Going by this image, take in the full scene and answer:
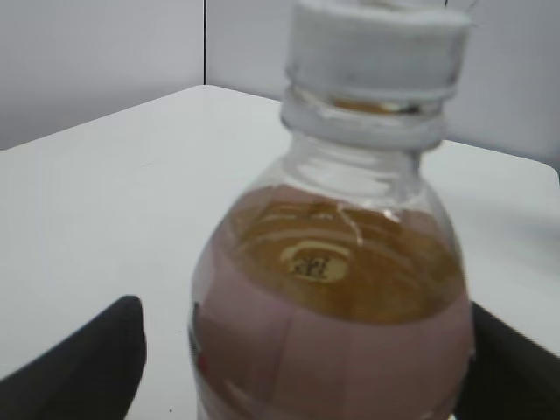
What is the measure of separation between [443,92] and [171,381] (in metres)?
0.518

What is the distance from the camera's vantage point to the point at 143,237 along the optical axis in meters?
0.342

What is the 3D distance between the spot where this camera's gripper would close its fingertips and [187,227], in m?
0.253

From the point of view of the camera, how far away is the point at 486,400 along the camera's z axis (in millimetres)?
92

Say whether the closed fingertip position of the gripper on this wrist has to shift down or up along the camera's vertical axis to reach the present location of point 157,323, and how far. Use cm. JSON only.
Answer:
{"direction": "down", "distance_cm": 4.3}

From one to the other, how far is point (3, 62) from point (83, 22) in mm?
110

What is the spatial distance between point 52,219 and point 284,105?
15.41 inches

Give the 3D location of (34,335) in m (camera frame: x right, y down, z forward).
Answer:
(-0.140, 0.080, 0.248)

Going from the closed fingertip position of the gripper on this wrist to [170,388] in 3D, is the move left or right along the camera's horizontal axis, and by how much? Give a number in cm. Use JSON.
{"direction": "left", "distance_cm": 6.0}

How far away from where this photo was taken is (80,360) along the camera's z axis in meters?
0.085

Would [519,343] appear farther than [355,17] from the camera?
No

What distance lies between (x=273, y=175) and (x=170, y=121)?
19.3 cm

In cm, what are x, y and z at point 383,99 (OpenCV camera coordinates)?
(15.0, -13.9, 62.2)

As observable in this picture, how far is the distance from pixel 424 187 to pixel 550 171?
0.642ft

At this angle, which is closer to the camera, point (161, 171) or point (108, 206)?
point (108, 206)

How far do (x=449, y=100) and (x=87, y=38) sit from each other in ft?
1.589

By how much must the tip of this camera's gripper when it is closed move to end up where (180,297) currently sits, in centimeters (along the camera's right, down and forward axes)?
(-6.9, 3.2, 16.9)

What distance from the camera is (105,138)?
499 millimetres

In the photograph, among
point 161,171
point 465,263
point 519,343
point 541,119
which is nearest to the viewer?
point 519,343

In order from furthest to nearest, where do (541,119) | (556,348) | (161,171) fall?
1. (541,119)
2. (161,171)
3. (556,348)

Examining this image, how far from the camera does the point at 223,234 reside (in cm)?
34.9

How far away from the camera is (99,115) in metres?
0.611

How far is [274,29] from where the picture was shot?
64.7 centimetres

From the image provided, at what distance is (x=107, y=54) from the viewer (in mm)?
591

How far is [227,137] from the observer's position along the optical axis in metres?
0.537

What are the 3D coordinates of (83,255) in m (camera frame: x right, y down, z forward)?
(-0.143, 0.043, 0.317)
